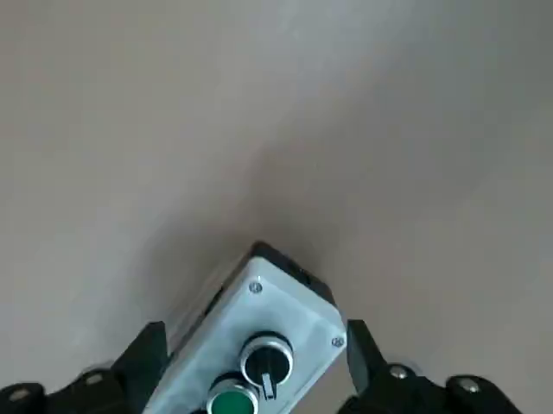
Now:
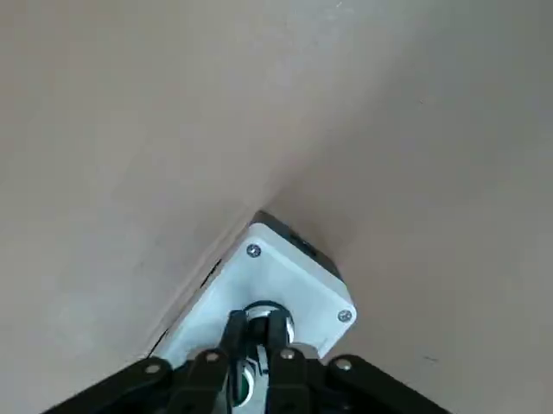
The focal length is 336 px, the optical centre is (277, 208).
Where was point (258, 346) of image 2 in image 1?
[264, 374]
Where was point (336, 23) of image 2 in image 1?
[327, 69]
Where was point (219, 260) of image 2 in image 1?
[220, 289]
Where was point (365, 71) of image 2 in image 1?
[354, 112]
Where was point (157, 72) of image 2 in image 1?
[162, 115]
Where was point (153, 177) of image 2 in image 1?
[159, 211]
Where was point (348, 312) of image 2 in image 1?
[341, 338]
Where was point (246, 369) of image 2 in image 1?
[251, 391]
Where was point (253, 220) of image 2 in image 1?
[251, 253]
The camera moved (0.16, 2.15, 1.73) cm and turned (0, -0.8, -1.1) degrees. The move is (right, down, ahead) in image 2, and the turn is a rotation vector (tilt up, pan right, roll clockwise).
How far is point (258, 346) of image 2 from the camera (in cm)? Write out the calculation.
Match in image 1: (264, 374)
Lens distortion: small
Without the rotation = (264, 374) rotated by (0, 0.8, 1.1) degrees = (266, 374)
Shift in y = 374 - 346 = 28 px
Pixels from centre = 374 - 208 = 166 px
Depth = (focal length · move down - pixels from centre · move ahead) / shift = (336 · 2.15 - 166 · 1.73) / 28 = (722.4 - 287.18) / 28 = 435.22 / 28 = 15.5 cm
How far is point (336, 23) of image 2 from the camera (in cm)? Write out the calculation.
Match in image 1: (327, 69)
Lens distortion: small
Without the rotation = (327, 69) rotated by (0, 0.8, 1.1) degrees = (334, 70)
Shift in y = 70 - 23 = 47 px
Pixels from centre = 70 - 208 = -138 px
Depth = (focal length · move down - pixels from centre · move ahead) / shift = (336 · 2.15 - (-138) · 1.73) / 47 = (722.4 - (-238.74)) / 47 = 961.14 / 47 = 20.4 cm
